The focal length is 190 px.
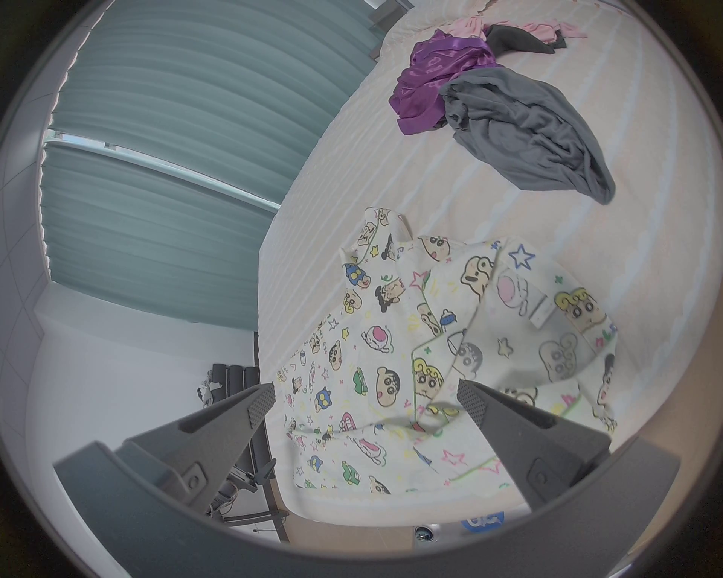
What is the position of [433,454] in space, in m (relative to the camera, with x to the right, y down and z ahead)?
(0.069, 0.155, 0.144)

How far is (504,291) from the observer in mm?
173

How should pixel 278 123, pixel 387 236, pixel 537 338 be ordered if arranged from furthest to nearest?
pixel 278 123 > pixel 387 236 > pixel 537 338

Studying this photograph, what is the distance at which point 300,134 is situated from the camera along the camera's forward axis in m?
1.13

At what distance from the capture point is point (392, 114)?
425 mm

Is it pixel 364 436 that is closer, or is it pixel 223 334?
pixel 364 436

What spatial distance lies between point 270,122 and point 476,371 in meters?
1.65

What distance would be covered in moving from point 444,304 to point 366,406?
0.19m

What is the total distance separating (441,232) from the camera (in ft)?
0.82

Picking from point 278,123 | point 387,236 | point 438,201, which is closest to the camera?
point 438,201

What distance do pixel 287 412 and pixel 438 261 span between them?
1.696 feet

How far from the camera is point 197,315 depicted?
5.862ft

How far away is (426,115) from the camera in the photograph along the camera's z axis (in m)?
0.27

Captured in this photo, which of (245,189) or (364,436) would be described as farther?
(245,189)

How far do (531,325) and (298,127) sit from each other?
1625 millimetres

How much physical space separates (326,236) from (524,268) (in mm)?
452

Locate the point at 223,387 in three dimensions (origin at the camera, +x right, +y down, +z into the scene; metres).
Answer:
(-1.394, 0.984, 1.584)

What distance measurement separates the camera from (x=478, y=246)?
184mm

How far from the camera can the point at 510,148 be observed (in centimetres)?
17.2

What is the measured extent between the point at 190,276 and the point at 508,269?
2234 mm

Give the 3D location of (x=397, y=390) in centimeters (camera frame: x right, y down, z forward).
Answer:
(4.8, 13.3, 23.7)

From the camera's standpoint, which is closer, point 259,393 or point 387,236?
point 259,393

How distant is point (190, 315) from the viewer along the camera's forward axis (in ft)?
5.69
